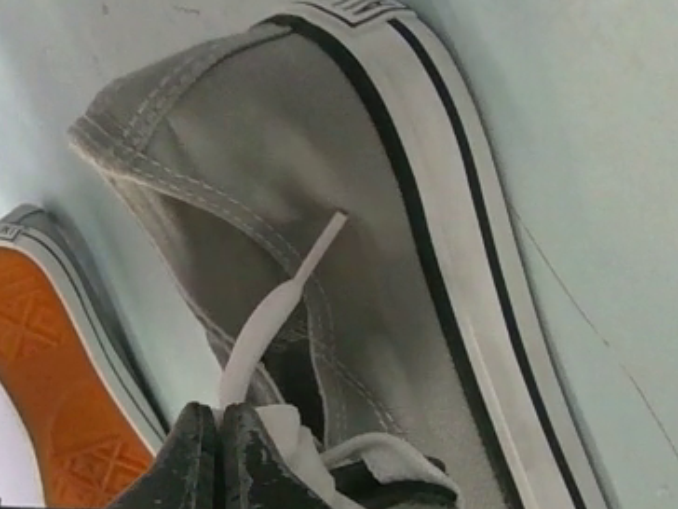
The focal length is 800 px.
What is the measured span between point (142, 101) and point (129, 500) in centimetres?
9.7

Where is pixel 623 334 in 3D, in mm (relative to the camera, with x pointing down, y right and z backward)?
(18, 60, -180)

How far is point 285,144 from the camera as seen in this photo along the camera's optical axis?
17.2cm

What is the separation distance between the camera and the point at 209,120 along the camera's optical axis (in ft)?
0.556

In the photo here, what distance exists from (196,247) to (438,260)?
56mm

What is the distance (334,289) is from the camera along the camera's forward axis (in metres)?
0.186

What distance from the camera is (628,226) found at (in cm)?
16.9

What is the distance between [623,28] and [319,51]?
0.057m

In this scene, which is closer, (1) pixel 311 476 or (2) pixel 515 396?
(1) pixel 311 476

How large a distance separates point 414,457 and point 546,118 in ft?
0.243

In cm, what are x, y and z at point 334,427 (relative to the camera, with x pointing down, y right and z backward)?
(4.2, -0.2, -19.4)

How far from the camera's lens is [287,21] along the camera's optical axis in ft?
0.595

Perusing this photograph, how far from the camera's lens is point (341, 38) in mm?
174

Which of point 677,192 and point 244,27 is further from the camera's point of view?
point 244,27

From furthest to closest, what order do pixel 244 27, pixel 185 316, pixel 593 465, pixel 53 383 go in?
1. pixel 53 383
2. pixel 185 316
3. pixel 244 27
4. pixel 593 465

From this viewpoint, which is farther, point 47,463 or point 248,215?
point 47,463

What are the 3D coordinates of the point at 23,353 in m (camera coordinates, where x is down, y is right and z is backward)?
(0.051, -0.164, -0.394)

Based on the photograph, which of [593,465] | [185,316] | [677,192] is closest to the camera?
[677,192]

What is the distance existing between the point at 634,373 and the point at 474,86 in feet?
0.234

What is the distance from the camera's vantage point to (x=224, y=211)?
0.178 metres

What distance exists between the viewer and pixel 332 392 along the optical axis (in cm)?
19.6

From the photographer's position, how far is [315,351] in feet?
0.632

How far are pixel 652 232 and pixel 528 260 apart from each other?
32 mm
